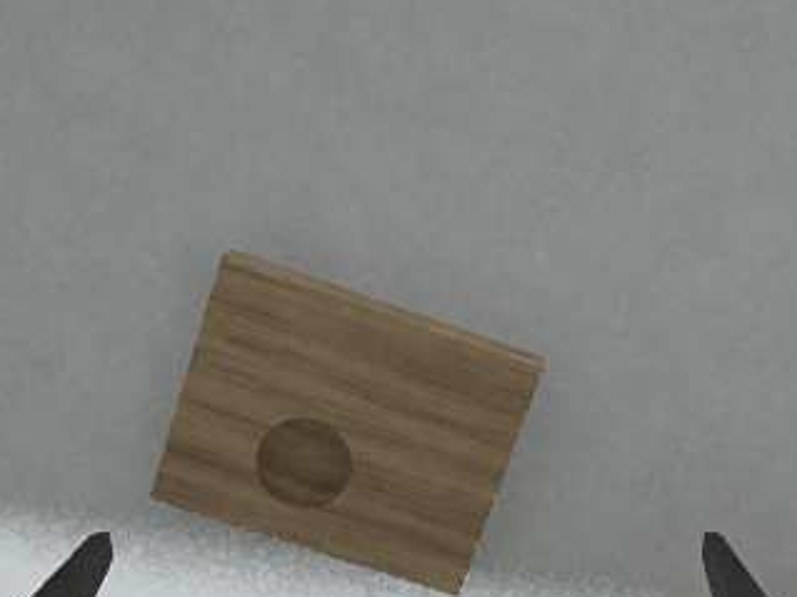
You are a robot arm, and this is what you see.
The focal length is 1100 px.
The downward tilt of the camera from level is 78 degrees.
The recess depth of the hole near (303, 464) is 0.6 cm.
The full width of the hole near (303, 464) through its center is 1.8 cm.
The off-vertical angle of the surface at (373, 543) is 90 degrees.
